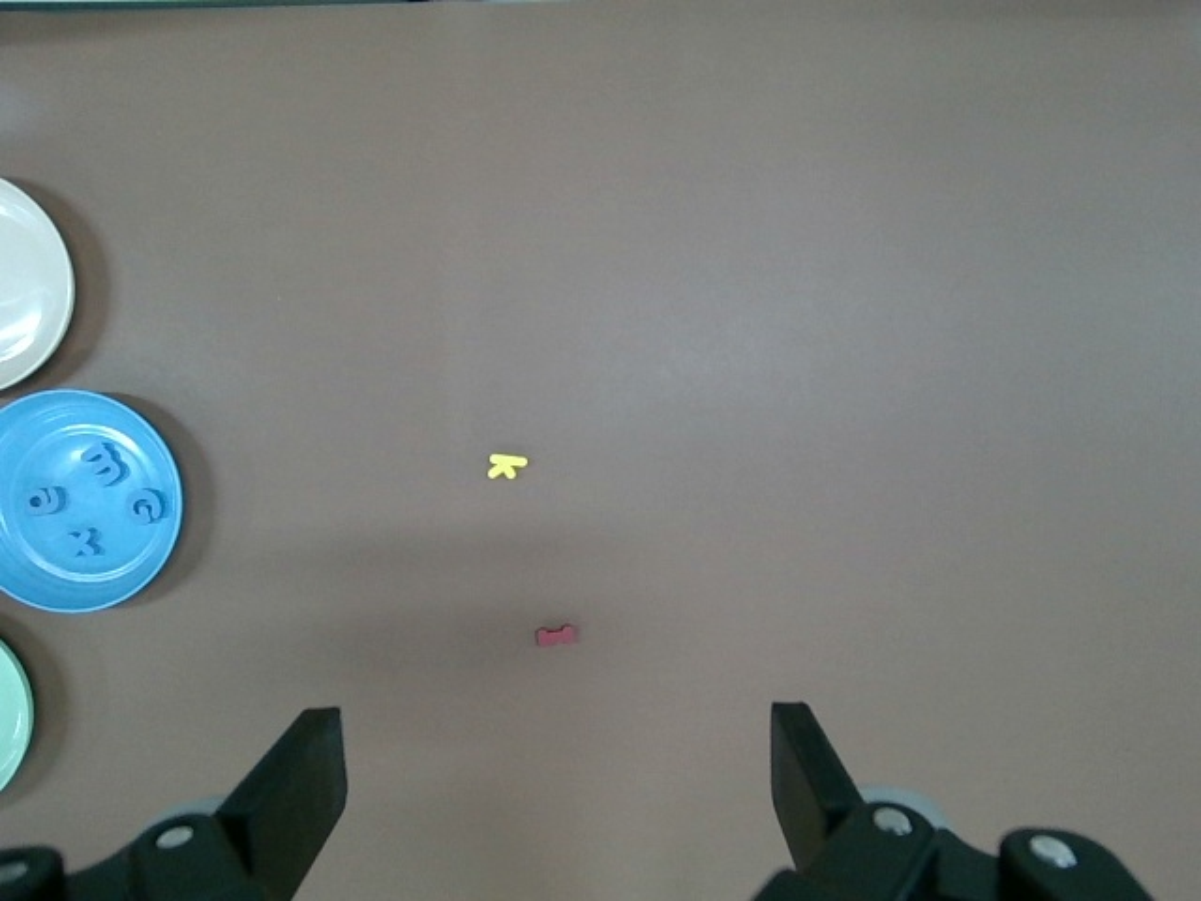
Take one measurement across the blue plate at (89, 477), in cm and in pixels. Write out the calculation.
Real size ≈ 19.5 cm
Edge pixels: (91, 393), (91, 610)
Size in pixels = 610 − 393 = 217 px
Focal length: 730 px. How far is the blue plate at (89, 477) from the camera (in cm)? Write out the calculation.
Depth = focal length × real size / size in pixels = 730 × 19.5 / 217 = 65.6 cm
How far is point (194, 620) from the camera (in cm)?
67.0
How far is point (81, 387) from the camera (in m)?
0.659
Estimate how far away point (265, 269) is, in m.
0.655
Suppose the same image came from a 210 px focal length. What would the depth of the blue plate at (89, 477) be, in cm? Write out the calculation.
Depth = focal length × real size / size in pixels = 210 × 19.5 / 217 = 18.9 cm
